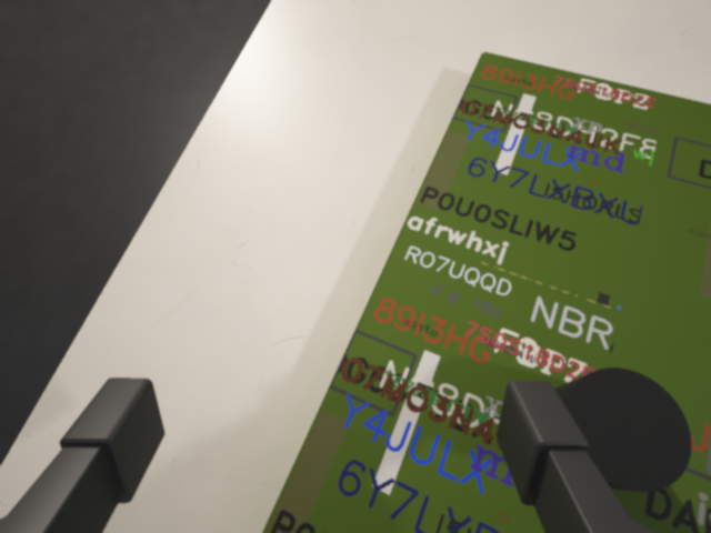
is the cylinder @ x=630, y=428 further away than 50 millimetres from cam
yes
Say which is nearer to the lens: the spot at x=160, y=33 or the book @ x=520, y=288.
book @ x=520, y=288
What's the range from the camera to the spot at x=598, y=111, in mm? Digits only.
170
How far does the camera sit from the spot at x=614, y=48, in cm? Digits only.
20.2
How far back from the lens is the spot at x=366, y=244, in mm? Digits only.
168
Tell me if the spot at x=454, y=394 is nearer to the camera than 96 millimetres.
no
